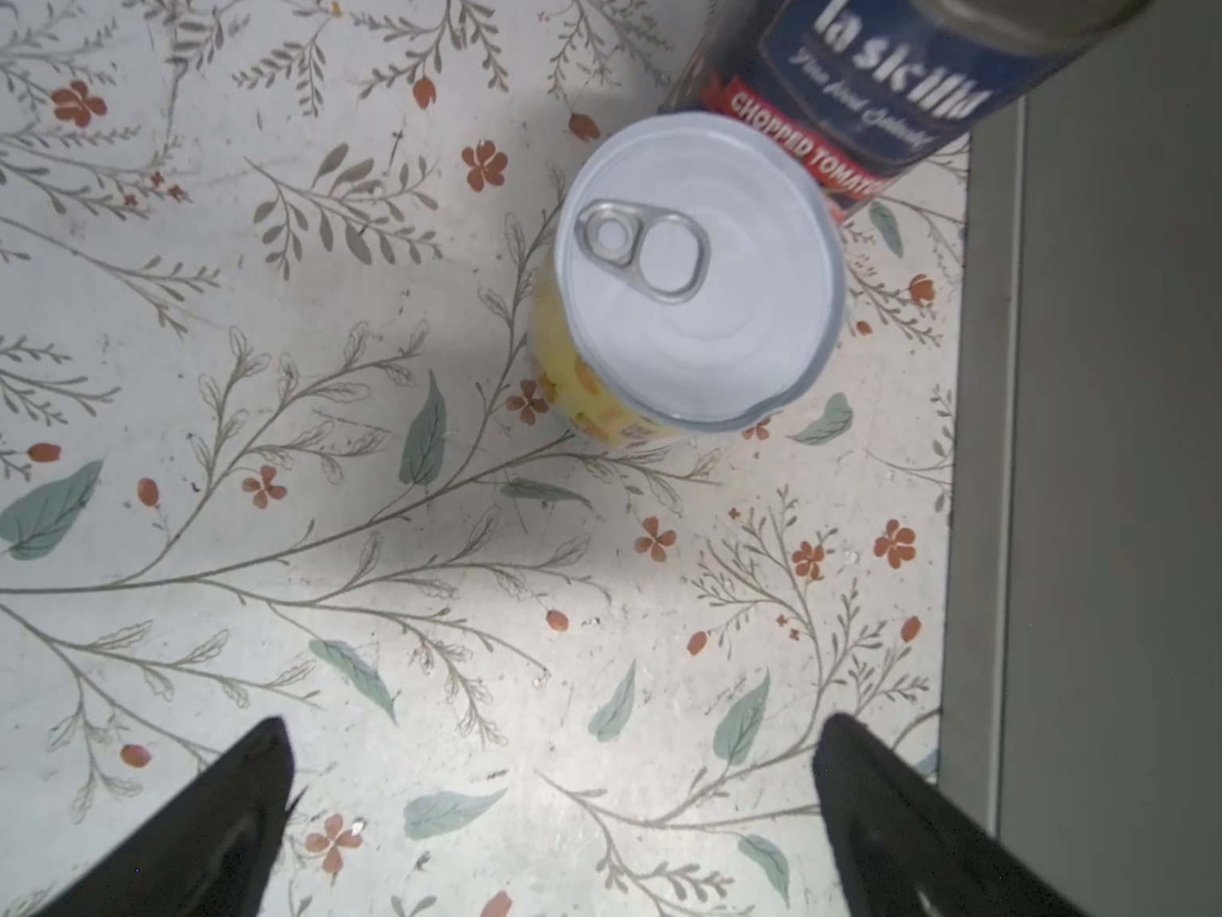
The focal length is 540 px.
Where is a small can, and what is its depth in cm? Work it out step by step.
Position in the image: (688, 310)
Edge pixels: (658, 116), (709, 432)
Size in pixels = sqrt((709 - 658)^2 + (432 - 116)^2) = 320 px
Real size ≈ 7.3 cm
Depth = focal length * real size / size in pixels = 540 * 7.3 / 320 = 12.3 cm
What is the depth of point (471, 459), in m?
0.178
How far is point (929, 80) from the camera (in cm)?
10.6
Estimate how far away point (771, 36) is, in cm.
11.9
